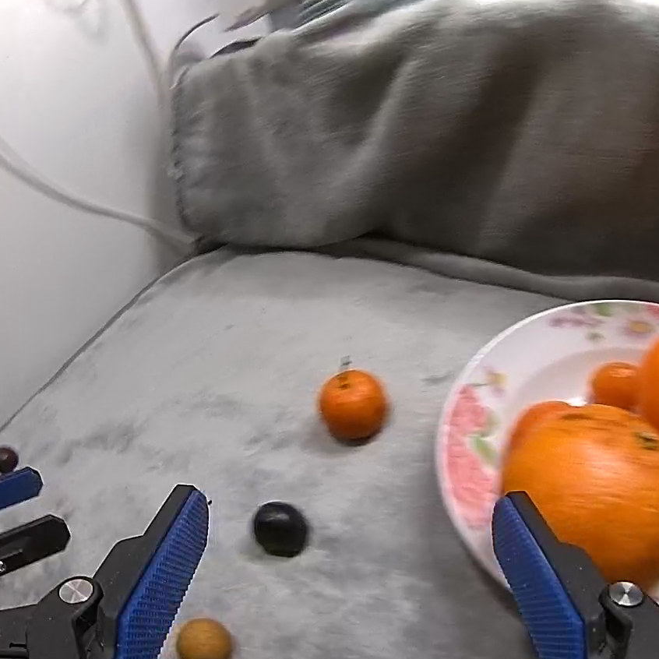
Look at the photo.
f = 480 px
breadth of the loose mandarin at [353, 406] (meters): 0.04
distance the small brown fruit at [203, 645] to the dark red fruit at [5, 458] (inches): 10
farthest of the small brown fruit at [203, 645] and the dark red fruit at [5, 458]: dark red fruit
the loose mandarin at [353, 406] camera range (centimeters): 24
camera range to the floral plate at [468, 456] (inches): 8
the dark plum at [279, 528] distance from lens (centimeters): 21
